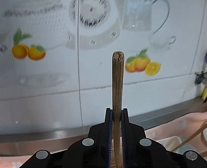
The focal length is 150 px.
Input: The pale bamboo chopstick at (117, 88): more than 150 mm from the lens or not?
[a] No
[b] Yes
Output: a
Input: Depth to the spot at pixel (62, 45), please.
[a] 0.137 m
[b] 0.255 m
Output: b
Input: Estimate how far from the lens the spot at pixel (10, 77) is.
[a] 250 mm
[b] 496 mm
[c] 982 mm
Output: a
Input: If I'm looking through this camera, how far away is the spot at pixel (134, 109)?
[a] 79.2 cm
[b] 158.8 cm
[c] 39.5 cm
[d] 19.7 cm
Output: c
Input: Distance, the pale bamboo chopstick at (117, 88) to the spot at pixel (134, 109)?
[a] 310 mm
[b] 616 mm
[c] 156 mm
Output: a
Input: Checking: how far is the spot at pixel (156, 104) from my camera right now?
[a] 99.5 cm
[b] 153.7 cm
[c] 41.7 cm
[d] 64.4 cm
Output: c
